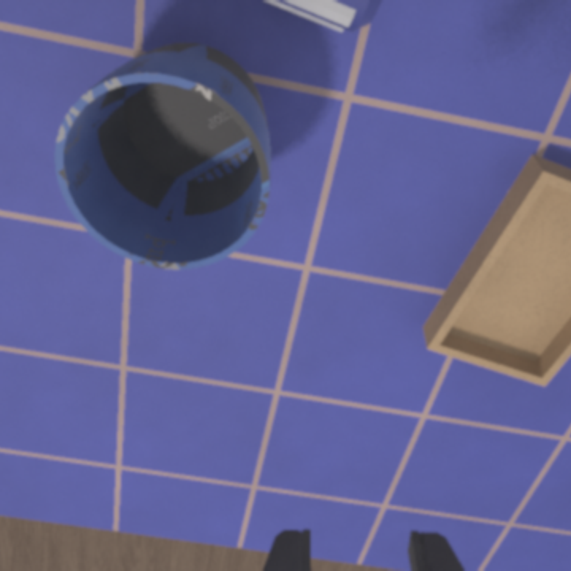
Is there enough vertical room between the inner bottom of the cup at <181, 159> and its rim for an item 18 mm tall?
yep
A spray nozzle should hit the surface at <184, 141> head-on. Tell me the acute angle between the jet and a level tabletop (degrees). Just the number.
90
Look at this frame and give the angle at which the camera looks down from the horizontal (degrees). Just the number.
55
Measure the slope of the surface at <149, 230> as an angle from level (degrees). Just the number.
86
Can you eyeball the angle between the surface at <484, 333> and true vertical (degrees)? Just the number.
89
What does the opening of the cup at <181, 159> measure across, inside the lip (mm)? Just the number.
45
